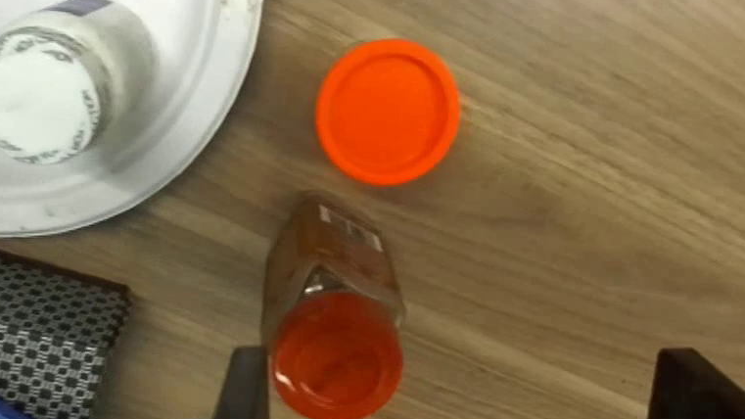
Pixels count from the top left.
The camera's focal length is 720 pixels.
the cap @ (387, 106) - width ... 51 millimeters
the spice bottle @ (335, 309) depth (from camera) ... 229 millimeters
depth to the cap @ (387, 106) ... 256 millimeters
